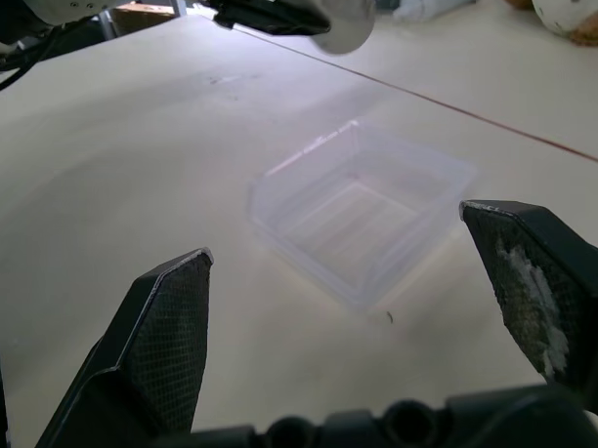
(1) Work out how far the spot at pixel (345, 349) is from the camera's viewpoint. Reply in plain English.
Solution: In this image, the depth of the spot at pixel (345, 349) is roughly 18.0 centimeters.
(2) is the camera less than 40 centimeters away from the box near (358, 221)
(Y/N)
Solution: Y
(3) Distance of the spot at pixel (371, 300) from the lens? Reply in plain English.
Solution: The spot at pixel (371, 300) sits 19.8 centimeters from the camera.
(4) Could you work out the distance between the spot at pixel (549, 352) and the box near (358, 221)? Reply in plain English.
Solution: The estimated distance from the box near (358, 221) to the spot at pixel (549, 352) is 18.2 centimeters.
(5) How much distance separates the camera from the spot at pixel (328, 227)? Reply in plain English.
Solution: The range from the camera to the spot at pixel (328, 227) is 24.3 centimeters.
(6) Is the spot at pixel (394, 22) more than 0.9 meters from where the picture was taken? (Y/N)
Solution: N
